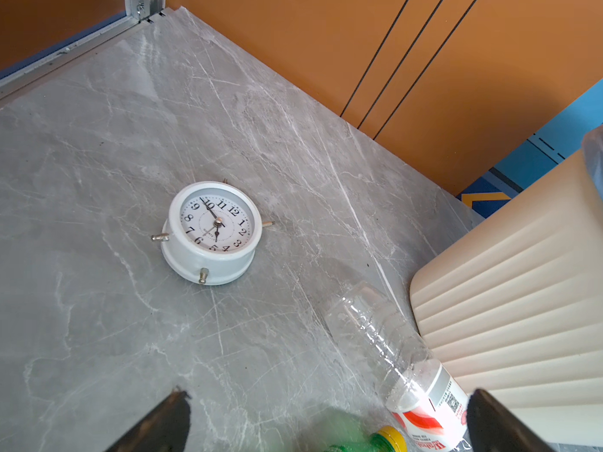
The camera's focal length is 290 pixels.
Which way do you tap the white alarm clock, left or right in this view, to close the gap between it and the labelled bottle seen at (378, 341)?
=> right
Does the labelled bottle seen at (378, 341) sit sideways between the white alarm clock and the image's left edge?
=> no
